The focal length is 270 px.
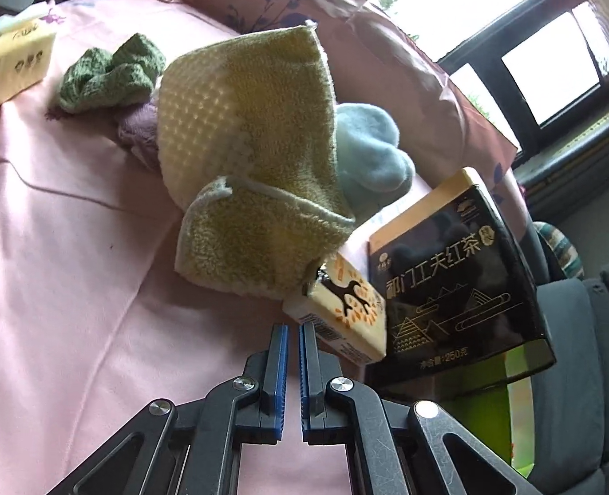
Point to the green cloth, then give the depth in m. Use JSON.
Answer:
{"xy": [112, 72], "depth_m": 0.115}

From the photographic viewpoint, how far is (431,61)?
0.452 meters

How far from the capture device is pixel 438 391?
0.551 feet

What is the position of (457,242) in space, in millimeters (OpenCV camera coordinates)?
(99, -4, 157)

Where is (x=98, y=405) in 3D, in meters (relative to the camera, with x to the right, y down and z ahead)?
(-0.080, 0.061, 0.071)

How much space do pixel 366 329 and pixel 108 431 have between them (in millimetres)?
139

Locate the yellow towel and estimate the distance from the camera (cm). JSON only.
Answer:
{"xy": [251, 151], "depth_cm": 13.2}

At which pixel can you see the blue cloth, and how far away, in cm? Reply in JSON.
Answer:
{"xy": [370, 156], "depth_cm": 14.9}

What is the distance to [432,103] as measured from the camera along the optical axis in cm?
45.2

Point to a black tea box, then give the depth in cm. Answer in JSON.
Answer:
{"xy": [455, 275], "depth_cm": 14.7}

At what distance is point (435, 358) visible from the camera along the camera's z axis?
0.131 meters

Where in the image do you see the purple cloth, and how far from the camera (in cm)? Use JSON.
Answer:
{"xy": [139, 133], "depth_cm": 14.3}

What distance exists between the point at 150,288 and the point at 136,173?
7.1cm

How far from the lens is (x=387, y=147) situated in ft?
0.497

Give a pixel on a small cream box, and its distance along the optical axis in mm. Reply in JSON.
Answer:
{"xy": [343, 310], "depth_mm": 140}

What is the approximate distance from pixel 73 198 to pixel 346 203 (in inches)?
6.06

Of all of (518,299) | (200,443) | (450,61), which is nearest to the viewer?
(200,443)

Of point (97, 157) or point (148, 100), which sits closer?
point (97, 157)

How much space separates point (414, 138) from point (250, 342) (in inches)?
19.84

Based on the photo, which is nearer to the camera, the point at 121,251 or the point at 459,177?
the point at 121,251

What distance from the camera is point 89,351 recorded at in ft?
0.261

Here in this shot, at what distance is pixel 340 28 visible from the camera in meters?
0.374

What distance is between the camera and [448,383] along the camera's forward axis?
0.561 feet
